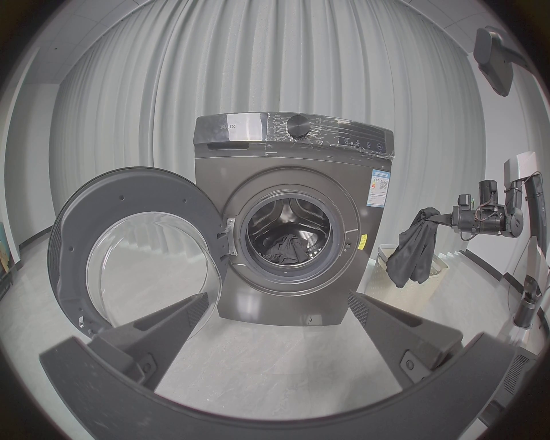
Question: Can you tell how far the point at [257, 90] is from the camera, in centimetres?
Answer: 74.0 centimetres.

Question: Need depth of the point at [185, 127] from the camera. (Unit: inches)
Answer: 32.3 inches.

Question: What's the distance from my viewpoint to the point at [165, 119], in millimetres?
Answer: 776 millimetres.

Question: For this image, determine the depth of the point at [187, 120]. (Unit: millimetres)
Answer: 803 millimetres.

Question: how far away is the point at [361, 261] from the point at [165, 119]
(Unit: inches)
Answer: 55.8 inches.

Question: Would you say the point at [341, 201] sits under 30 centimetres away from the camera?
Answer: No.

